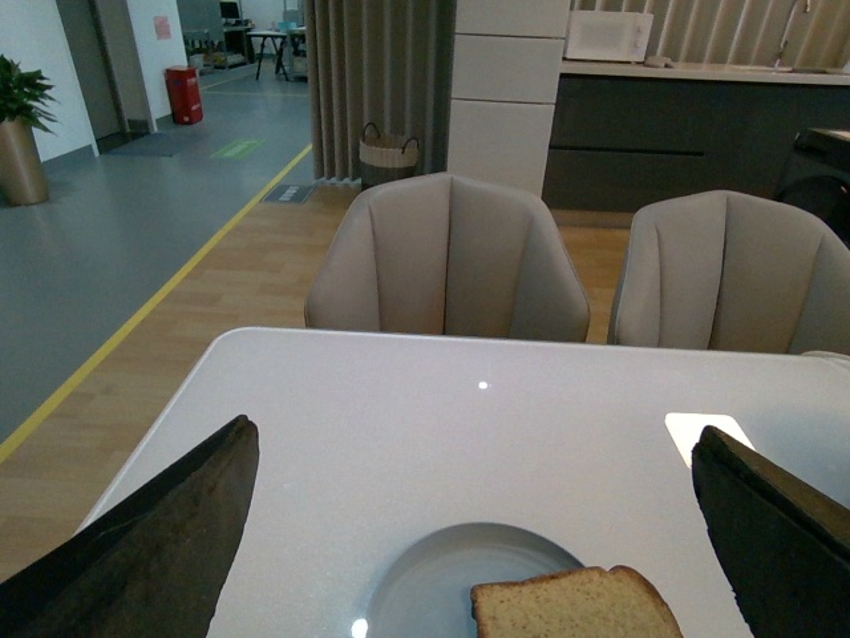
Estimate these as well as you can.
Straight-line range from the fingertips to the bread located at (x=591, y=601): 0.366 m.
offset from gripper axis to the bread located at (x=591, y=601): Right 0.117 m / down 0.307 m.
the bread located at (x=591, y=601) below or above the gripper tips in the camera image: Below.
